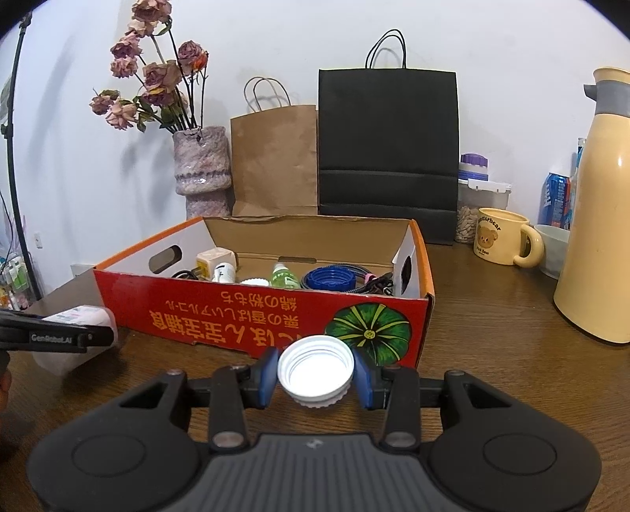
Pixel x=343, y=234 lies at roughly 40.3 centimeters from the camera.
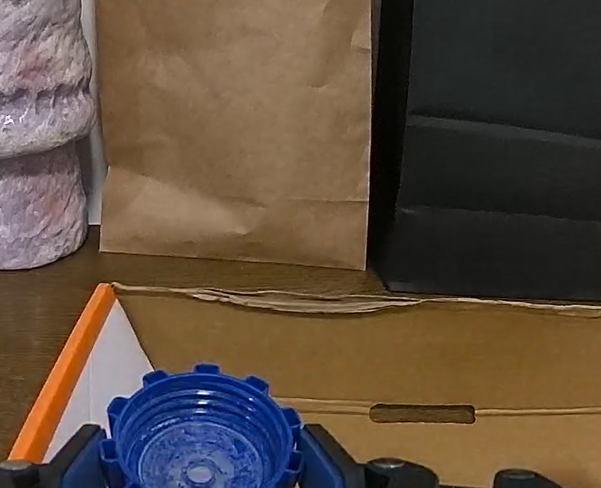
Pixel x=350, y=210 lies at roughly 44.3 centimeters from the camera.
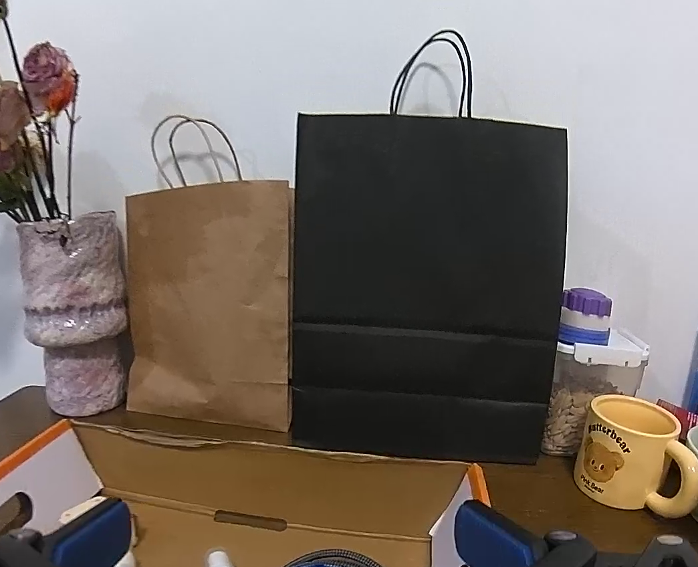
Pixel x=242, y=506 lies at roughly 34.9 centimeters from the camera.
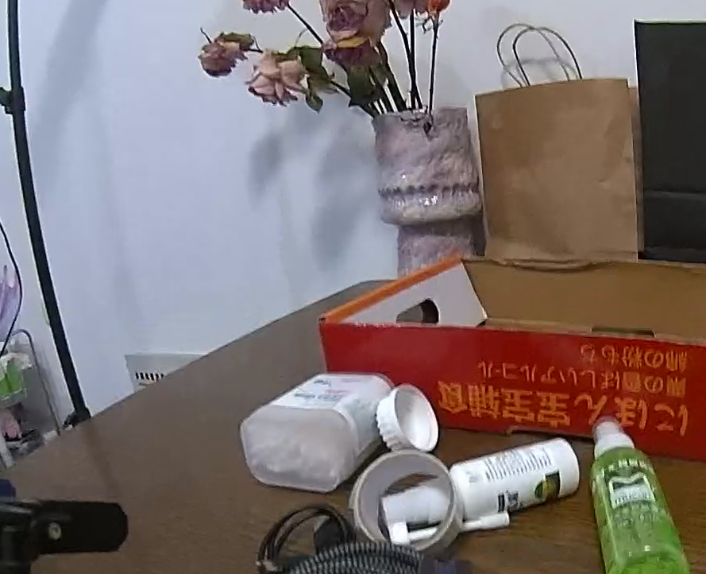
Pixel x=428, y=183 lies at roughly 73.2 centimeters from the camera.
